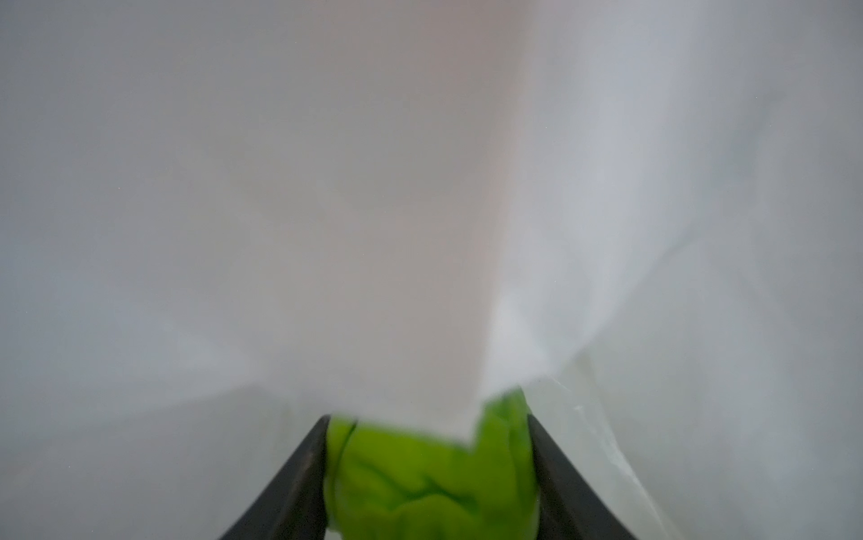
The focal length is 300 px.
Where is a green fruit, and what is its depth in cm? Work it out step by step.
Location: (406, 486)
Endpoints: (324, 484), (532, 464)
Apparent size = √((532 − 324)² + (484 − 464)²) = 209 px
True size ≈ 5.2 cm
Distance = focal length × true size ÷ apparent size = 300 × 5.2 ÷ 209 = 7.5 cm
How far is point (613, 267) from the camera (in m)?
0.17
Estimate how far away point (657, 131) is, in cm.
21.2
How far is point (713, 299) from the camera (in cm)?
17.1
